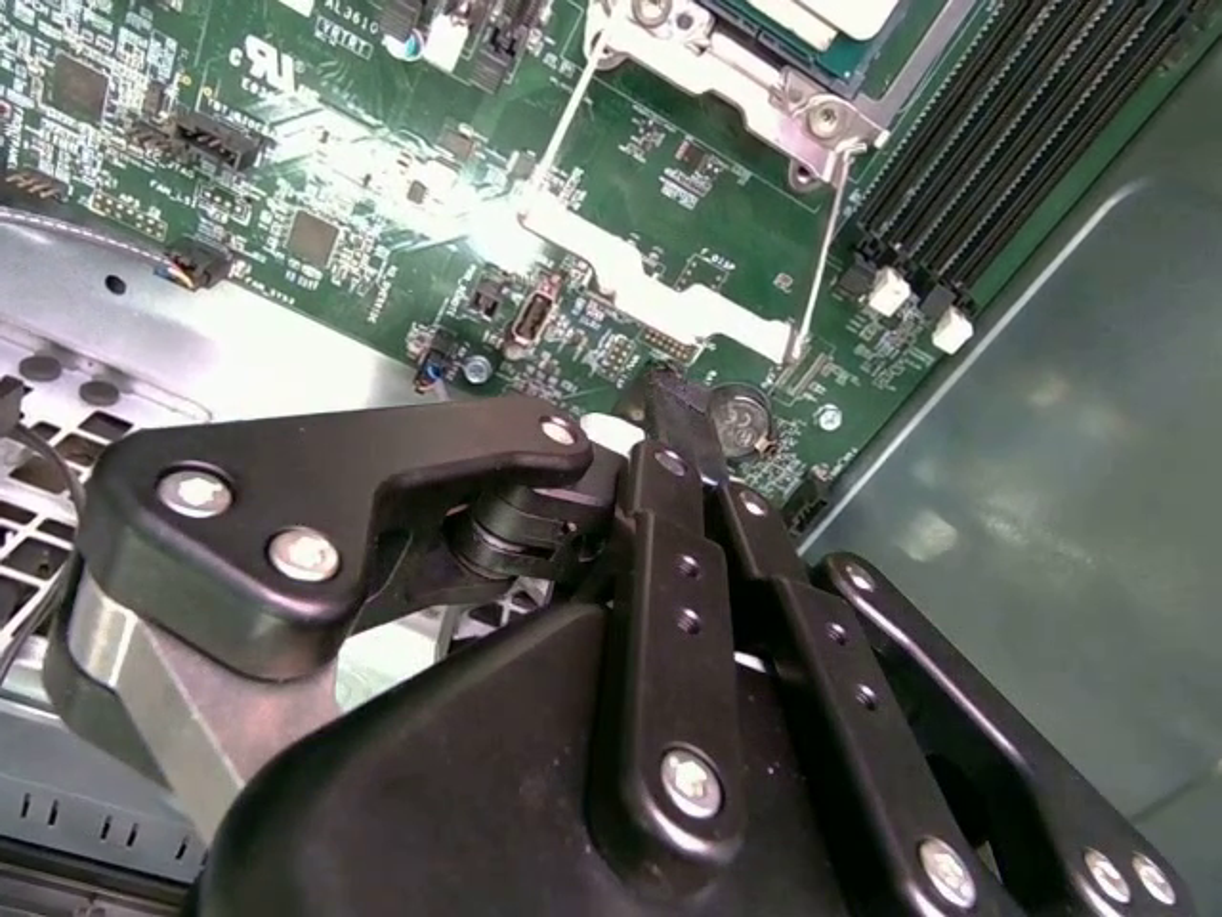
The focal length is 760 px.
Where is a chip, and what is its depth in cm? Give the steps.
Pixel: (79, 86)
Edge pixels: (67, 114), (88, 67)
Apparent size = √((88 − 67)² + (114 − 67)²) = 51 px
True size ≈ 1.2 cm
Distance from the camera = focal length × true size ÷ apparent size = 760 × 1.2 ÷ 51 = 17.9 cm
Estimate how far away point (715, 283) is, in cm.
19.8
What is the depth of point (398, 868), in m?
0.053
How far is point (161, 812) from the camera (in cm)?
18.6
